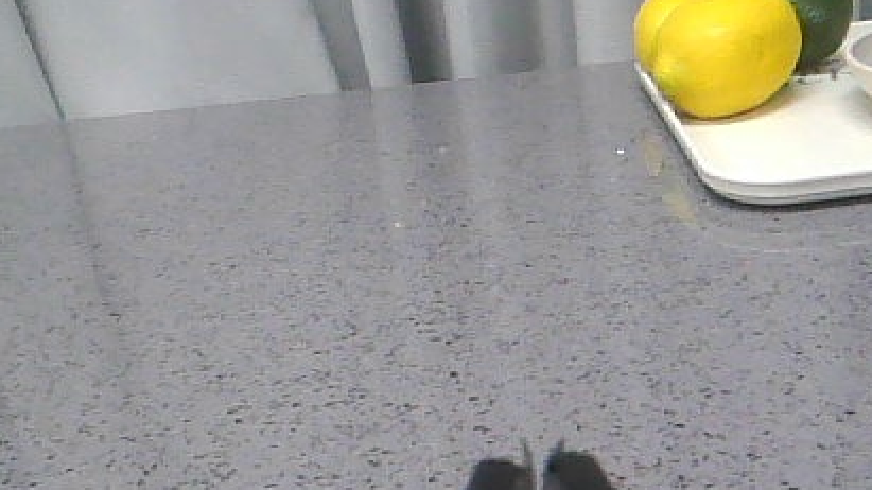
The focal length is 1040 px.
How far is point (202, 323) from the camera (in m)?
0.381
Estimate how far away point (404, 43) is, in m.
0.714
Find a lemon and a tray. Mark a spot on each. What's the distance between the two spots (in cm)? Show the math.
Lemon: pixel (726, 47), depth ≈ 50.8 cm
Tray: pixel (820, 143), depth ≈ 48.5 cm
Offset across the image ≈ 6.3 cm
Depth offset = 50.8 − 48.5 = 2.3 cm
Total distance = √(offset across the image² + depth offset²) = √(6.3² + 2.3²) = 6.7 cm
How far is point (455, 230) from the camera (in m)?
0.439
